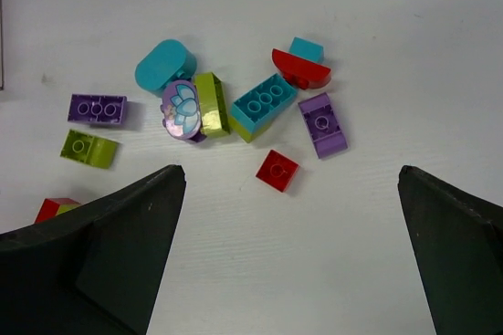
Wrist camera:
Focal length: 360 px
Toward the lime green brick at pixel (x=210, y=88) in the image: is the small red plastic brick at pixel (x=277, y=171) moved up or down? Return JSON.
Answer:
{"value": "up"}
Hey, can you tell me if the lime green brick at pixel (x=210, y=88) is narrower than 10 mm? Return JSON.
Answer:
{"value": false}
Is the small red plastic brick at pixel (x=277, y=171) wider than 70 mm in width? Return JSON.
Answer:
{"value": false}
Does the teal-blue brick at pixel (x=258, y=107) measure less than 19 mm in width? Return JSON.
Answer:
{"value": false}
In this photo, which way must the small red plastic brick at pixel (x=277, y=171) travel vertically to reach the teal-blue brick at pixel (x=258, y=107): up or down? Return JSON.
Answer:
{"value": "up"}
